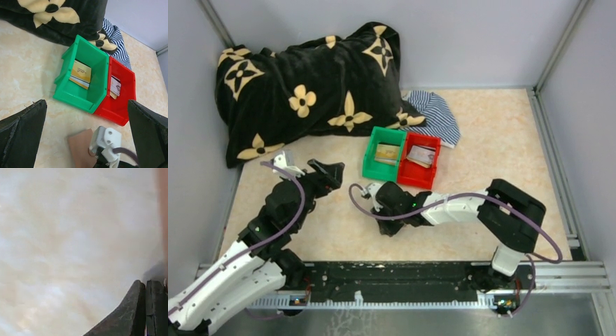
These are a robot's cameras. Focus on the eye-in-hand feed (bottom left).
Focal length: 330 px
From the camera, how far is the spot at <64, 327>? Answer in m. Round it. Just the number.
0.18
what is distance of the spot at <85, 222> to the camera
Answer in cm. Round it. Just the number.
16
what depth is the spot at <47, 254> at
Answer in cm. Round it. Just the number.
17
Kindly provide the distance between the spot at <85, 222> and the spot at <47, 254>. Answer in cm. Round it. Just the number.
3
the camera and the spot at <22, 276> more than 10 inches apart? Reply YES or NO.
NO
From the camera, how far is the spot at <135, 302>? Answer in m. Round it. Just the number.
0.11
